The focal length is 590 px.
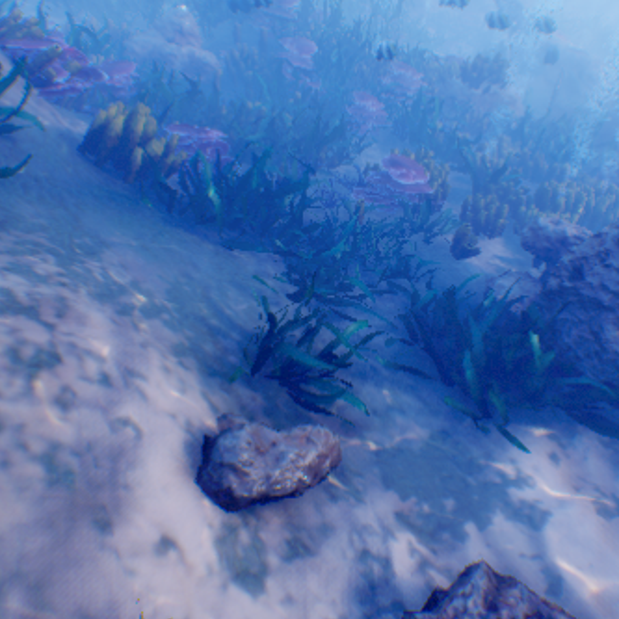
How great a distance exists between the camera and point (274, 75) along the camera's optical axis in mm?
13235

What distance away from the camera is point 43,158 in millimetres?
7076

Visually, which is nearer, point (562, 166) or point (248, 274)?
point (248, 274)

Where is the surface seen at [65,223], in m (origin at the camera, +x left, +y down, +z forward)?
(2.44, -0.90, 6.28)

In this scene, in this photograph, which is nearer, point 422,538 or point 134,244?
point 422,538

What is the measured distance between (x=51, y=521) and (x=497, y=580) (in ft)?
9.69

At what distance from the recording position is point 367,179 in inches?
393

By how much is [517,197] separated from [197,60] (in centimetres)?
773

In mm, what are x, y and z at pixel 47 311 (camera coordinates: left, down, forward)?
(1875, -15, 4567)

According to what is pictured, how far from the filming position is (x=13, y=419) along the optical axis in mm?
3677

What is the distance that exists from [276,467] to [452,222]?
6369mm

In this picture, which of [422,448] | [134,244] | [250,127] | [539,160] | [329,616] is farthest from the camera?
[539,160]

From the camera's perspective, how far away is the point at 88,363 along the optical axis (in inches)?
169

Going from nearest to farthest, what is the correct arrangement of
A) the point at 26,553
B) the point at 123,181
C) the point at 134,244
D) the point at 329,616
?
the point at 26,553 → the point at 329,616 → the point at 134,244 → the point at 123,181

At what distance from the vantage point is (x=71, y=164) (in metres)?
7.34

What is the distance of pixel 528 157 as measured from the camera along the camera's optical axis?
43.7 ft

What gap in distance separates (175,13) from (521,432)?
12.2 meters

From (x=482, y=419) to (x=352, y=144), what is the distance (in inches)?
287

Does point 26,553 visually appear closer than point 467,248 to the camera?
Yes

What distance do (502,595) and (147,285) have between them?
408cm

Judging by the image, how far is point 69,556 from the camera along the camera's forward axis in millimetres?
3394

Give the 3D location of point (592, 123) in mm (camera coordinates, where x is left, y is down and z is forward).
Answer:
(-7799, -5133, 15239)

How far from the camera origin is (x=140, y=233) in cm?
682
